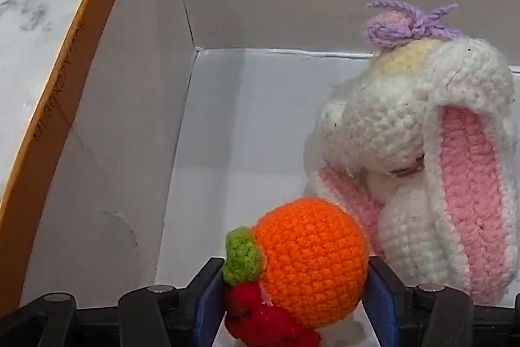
With only rightward moves allowed in the camera's view, which of the plush toy at x=420, y=143 or the crocheted orange ball at x=315, y=249 should be moved to close the gap between them?
Answer:
The crocheted orange ball.
Which side of the plush toy at x=420, y=143, right or left as the camera sees it, would you poke so that it slides closer to the crocheted orange ball at x=315, y=249?
Answer:
Right.
